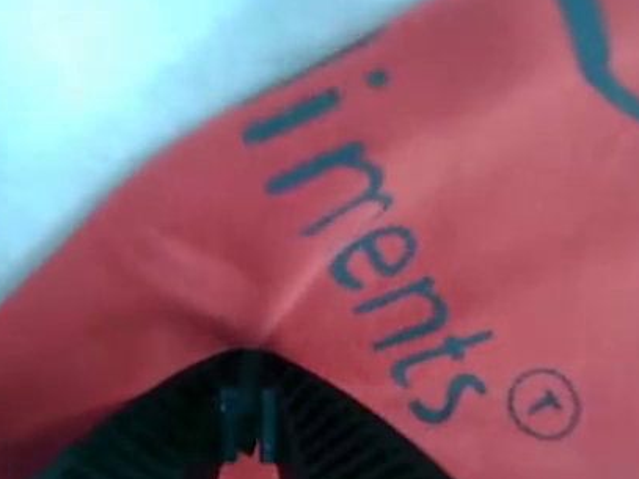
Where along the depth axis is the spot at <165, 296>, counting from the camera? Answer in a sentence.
The spot at <165, 296> has a depth from the camera of 4.9 inches.
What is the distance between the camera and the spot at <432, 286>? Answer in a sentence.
In this image, the depth of the spot at <432, 286> is roughly 5.1 inches.
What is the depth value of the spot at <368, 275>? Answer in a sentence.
The spot at <368, 275> sits 5.0 inches from the camera.
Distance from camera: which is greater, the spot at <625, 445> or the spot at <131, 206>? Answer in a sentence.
Of the spot at <625, 445> and the spot at <131, 206>, the one farther from the camera is the spot at <625, 445>.
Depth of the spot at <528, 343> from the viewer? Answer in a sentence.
Seen from the camera, the spot at <528, 343> lies at a depth of 5.5 inches.
